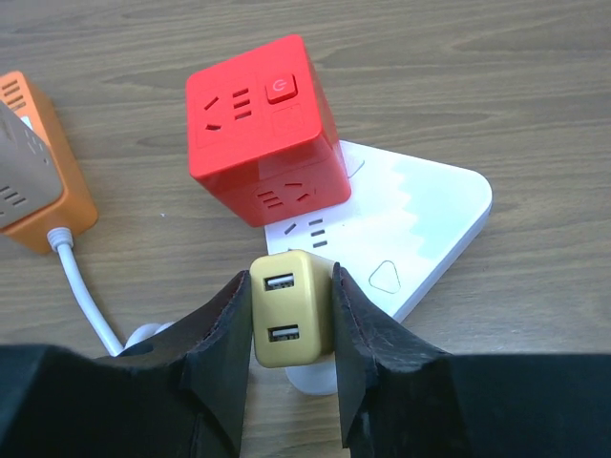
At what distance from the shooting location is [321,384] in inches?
6.67

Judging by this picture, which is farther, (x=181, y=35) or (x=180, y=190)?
(x=181, y=35)

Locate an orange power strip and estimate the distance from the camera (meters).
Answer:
(38, 181), 0.210 meters

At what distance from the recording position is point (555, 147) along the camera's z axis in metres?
0.221

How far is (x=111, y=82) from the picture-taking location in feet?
0.955

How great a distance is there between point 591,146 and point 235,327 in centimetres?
23.1

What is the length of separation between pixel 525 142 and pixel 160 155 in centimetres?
23.3

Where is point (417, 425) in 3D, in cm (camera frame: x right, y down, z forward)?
(1.4, 2.4, 4.6)

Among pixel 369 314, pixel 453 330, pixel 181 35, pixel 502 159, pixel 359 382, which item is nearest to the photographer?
pixel 359 382

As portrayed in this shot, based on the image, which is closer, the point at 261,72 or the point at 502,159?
the point at 261,72

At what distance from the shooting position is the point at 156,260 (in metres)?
0.225

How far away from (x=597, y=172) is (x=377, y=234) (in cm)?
13.7

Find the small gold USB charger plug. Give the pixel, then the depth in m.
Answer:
[291, 310], 0.133 m

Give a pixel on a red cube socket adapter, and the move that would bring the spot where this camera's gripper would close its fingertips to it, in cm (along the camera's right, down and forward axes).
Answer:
(263, 124), offset (-1.2, -6.2, 0.1)

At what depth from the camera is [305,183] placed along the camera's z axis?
172mm

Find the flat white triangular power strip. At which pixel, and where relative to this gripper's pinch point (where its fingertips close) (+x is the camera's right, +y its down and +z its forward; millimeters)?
[420, 220], offset (60, -24, 34)

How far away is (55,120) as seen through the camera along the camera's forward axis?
275 mm

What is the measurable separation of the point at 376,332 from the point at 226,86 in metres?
0.123

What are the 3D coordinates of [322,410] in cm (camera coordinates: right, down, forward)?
(0.7, 8.6, 18.1)

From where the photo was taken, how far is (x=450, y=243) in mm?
175

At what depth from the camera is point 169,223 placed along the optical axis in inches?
9.18
